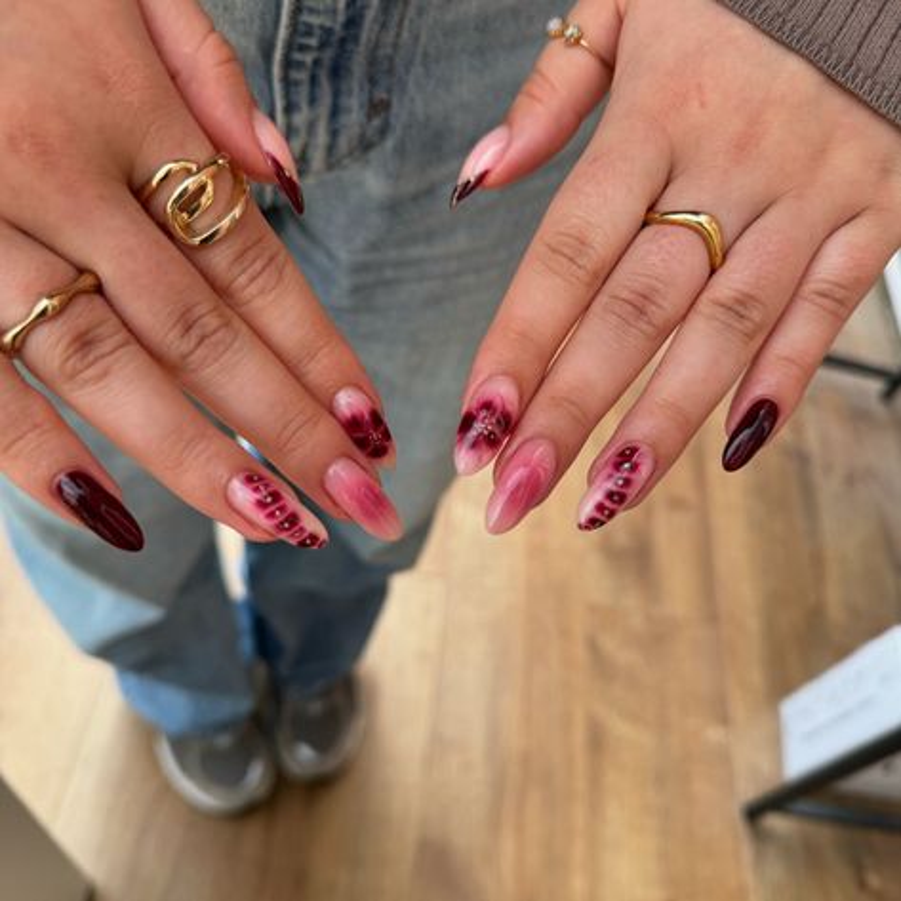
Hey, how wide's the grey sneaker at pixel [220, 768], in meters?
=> 0.098 m wide.
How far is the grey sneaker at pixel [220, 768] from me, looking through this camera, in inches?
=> It's 44.6 in away.
